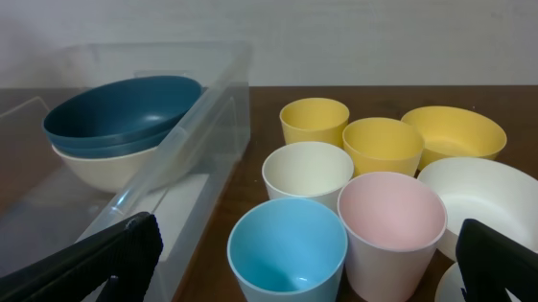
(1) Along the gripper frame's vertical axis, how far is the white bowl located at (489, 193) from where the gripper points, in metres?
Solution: down: 0.124 m
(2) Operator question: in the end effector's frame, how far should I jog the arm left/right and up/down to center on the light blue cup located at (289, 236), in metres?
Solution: left: 0.012 m / down: 0.108 m
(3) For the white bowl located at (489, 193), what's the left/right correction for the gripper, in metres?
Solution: right: 0.192 m
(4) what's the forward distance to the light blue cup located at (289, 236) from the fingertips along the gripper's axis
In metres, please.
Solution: 0.115 m
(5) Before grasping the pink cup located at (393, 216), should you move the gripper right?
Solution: yep
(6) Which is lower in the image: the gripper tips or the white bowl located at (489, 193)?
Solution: the gripper tips
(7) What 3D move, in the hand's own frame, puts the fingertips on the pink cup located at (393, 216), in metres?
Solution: right: 0.074 m / down: 0.104 m / forward: 0.135 m
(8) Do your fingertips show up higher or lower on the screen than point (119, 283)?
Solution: higher
